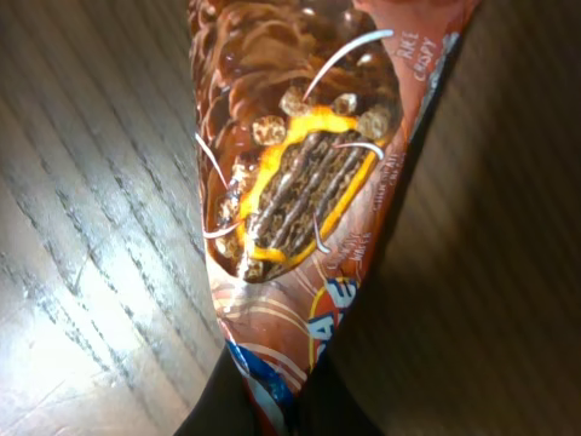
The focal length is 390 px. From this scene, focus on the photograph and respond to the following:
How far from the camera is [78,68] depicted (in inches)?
3.49

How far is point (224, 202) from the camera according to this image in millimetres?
76

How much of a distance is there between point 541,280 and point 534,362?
0.84 inches

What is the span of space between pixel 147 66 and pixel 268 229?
0.161 feet

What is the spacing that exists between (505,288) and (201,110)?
82 millimetres

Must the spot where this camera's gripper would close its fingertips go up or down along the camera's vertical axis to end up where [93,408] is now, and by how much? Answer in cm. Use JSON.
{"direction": "down", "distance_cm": 1.8}

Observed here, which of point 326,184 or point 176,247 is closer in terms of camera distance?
point 326,184

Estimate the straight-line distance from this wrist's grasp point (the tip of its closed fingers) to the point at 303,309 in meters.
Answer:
0.028

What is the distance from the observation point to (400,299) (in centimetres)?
9.8

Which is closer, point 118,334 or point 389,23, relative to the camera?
point 389,23

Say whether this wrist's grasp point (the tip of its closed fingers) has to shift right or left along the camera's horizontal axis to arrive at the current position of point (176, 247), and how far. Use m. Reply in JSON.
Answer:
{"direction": "left", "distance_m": 0.022}

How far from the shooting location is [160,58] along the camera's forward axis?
3.47 inches

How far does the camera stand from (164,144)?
0.091 metres

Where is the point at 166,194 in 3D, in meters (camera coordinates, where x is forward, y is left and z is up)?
(0.094, 0.030, 0.006)

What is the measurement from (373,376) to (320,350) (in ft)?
0.113

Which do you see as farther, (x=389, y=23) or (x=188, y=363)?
(x=188, y=363)

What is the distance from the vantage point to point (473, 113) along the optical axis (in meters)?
0.090

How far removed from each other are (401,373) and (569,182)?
0.060 meters

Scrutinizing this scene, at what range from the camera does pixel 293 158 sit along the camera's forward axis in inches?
2.95

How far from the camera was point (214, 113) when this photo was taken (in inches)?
3.00

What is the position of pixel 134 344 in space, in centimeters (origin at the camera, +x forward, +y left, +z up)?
(10.1, 4.1, -3.3)

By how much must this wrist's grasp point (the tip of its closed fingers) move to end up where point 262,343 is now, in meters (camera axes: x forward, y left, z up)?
(-0.022, -0.001, 0.011)

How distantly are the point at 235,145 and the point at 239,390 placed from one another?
0.044 metres

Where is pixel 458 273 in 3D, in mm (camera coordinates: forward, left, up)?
(97, -40, -13)

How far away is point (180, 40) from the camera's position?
0.087m
